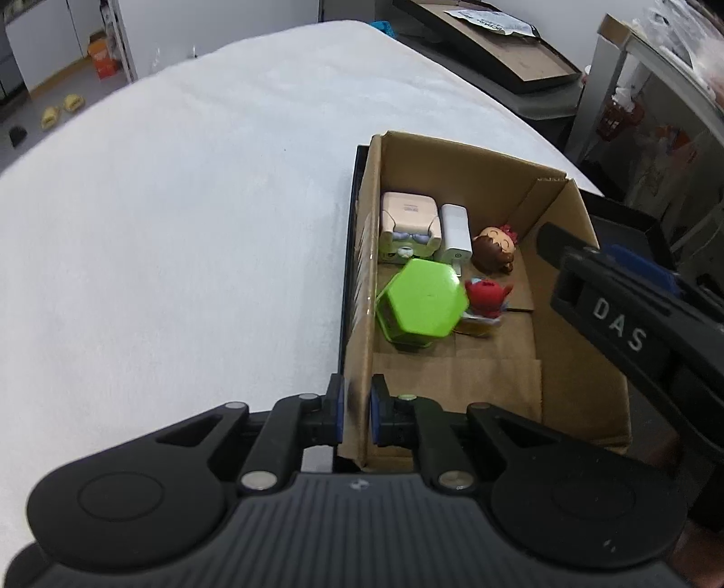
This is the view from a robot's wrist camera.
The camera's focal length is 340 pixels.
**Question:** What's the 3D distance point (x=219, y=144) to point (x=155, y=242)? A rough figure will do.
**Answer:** I'd say 14 centimetres.

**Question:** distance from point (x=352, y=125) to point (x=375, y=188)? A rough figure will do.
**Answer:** ~23 centimetres

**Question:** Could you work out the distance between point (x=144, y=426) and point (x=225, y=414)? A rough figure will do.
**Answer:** approx 17 centimetres

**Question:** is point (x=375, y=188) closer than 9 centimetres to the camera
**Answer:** No.

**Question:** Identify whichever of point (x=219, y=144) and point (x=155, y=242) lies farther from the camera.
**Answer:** Point (x=219, y=144) is further.

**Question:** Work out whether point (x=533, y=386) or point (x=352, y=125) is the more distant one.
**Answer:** The more distant is point (x=352, y=125).

